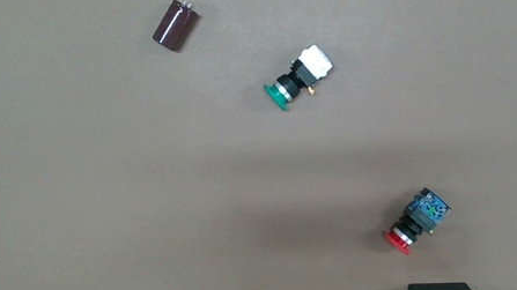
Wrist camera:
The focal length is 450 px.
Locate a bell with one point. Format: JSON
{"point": null}
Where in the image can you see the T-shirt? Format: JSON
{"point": null}
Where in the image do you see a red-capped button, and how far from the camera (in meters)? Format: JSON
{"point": [418, 220], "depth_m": 0.52}
